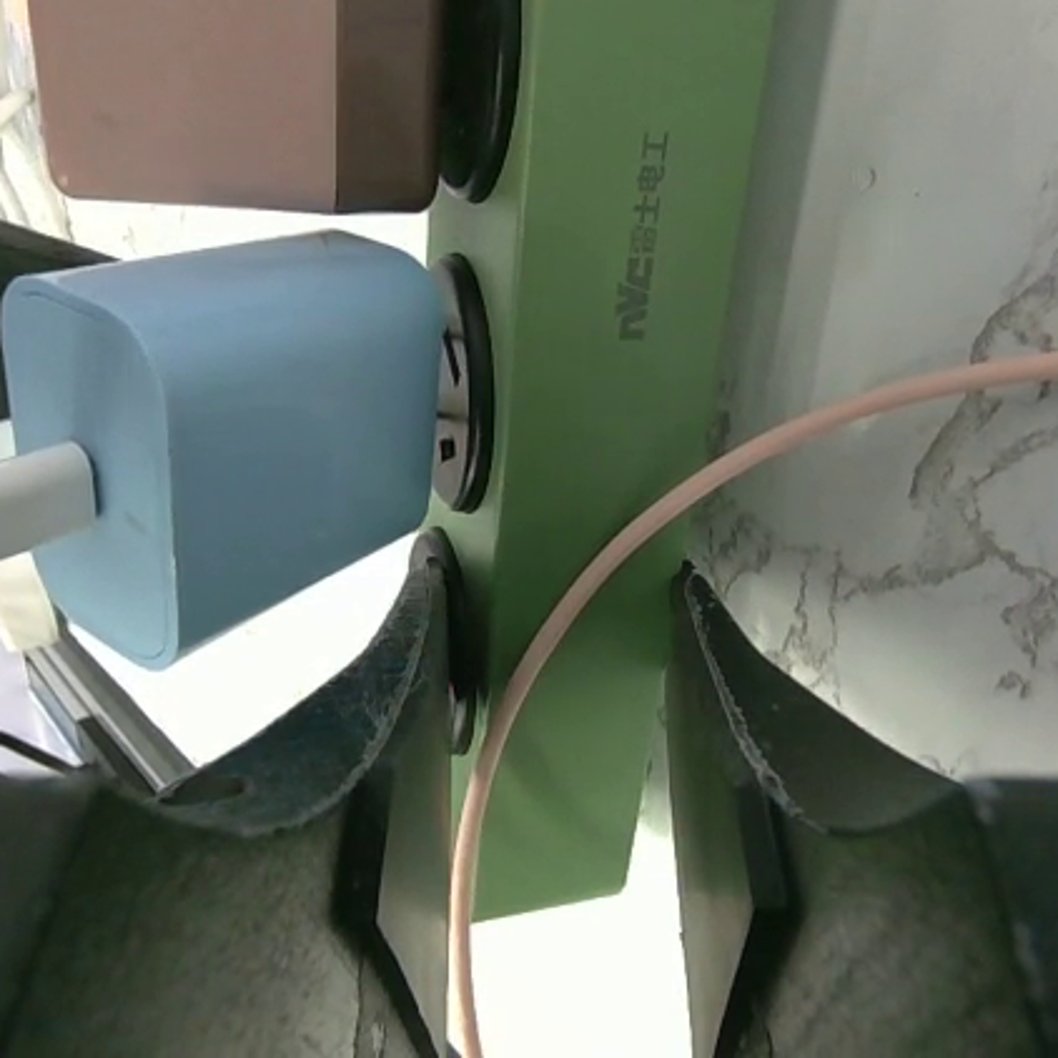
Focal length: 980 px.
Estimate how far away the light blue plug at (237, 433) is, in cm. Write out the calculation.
Actual span ≈ 4.1 cm
Endpoints: (210, 252), (263, 606)
Span in pixels = √((263 − 210)² + (606 − 252)²) = 358 px
Depth = focal length × actual span ÷ span in pixels = 980 × 4.1 ÷ 358 = 11.2 cm
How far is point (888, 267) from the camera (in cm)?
12.3
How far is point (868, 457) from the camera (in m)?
0.13
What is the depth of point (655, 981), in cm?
19.4
